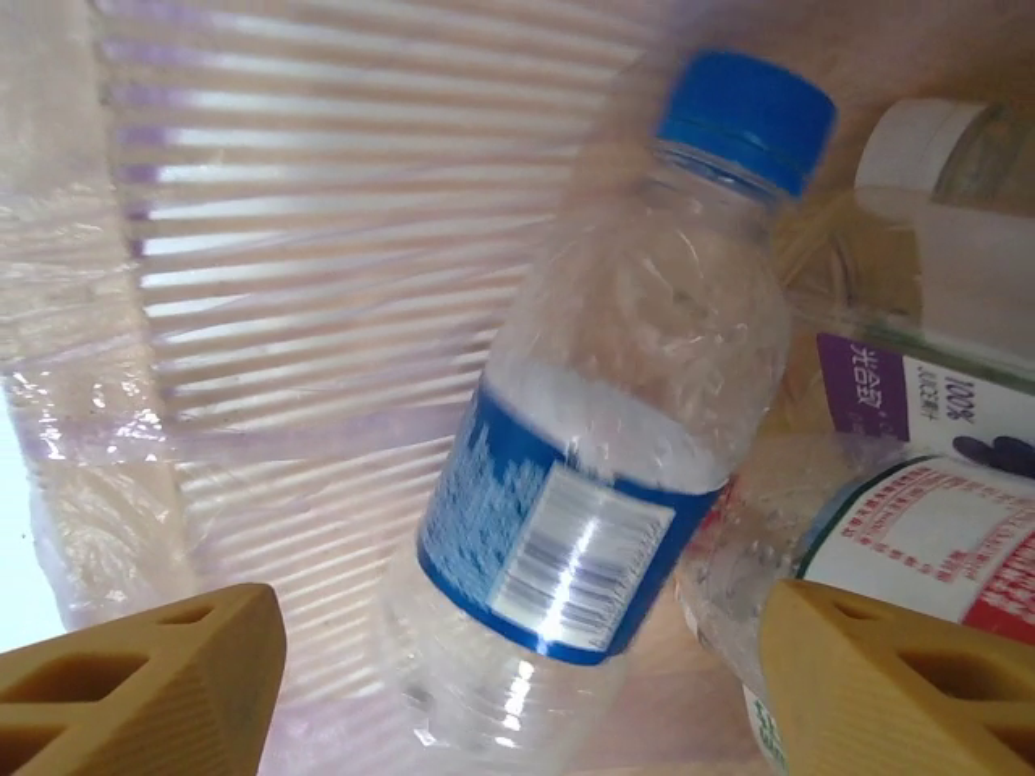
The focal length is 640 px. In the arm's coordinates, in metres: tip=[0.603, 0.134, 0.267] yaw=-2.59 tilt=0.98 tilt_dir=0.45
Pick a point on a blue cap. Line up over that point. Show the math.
Blue cap: at (741, 109)
Going straight down, the gripper lands at: (674, 546)
Gap right in the image ~ -0.017 m (measured in the arm's xy plane; from this camera angle, the point appears right of the landing spot)
Gap up in the image ~ 0.072 m
Image right, in the arm's axes = (cos(yaw), sin(yaw)) = (cos(-2.59), sin(-2.59)) = (-0.852, -0.524)
Image up, in the arm's axes = (-sin(yaw), cos(yaw)) = (0.524, -0.852)
Move = gap right * image right + gap up * image up = -0.017 * (-0.852, -0.524) + 0.072 * (0.524, -0.852) = (0.052, -0.052) m
Goal = tip + move = (0.603, 0.134) + (0.052, -0.052) = (0.655, 0.082) m
Length of the move = sqrt(0.052**2 + (-0.052)**2) = 0.074 m
Lined up already (within 0.02 m)? 0.074 >= 0.02, so no
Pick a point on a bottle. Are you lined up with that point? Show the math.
Bottle: at (623, 395)
Going straight down, the gripper lands at: (674, 546)
Gap right in the image ~ -0.013 m
Gap up in the image ~ 0.025 m
Image right, in the arm's axes = (cos(yaw), sin(yaw)) = (cos(-2.59), sin(-2.59)) = (-0.852, -0.524)
Image up, in the arm's axes = (-sin(yaw), cos(yaw)) = (0.524, -0.852)
Move = gap right * image right + gap up * image up = -0.013 * (-0.852, -0.524) + 0.025 * (0.524, -0.852) = (0.024, -0.014) m
Goal = tip + move = (0.603, 0.134) + (0.024, -0.014) = (0.627, 0.120) m
Length of the move = sqrt(0.024**2 + (-0.014)**2) = 0.028 m
Lined up (within 0.02 m)? 0.028 >= 0.02, so no
